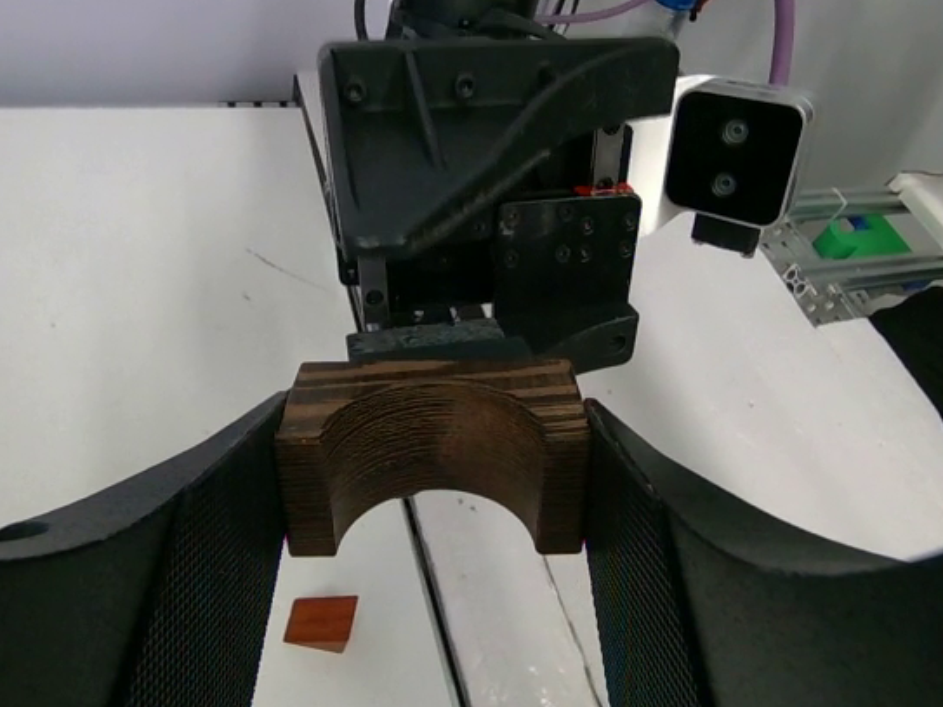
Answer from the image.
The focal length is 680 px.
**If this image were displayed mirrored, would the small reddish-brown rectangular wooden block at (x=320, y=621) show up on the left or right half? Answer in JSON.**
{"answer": "right"}

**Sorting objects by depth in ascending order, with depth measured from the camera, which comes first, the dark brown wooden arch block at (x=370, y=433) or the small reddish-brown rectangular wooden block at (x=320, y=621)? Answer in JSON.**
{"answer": "the dark brown wooden arch block"}

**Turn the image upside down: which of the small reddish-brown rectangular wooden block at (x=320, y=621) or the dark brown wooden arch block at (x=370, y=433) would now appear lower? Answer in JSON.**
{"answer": "the dark brown wooden arch block"}

